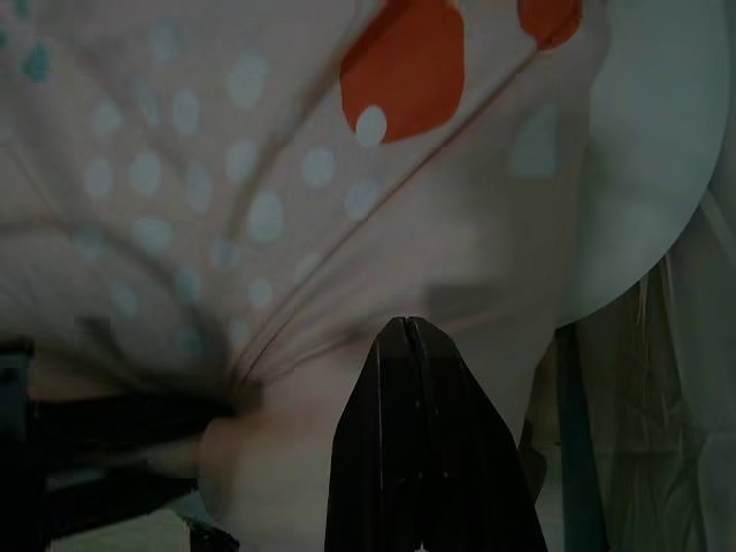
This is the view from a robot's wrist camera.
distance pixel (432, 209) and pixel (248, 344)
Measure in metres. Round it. 0.08
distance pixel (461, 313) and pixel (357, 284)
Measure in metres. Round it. 0.04
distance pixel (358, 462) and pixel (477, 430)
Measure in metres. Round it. 0.02
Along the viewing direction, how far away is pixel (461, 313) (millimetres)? 149
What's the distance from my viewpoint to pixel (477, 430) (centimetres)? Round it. 7
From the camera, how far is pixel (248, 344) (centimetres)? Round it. 17
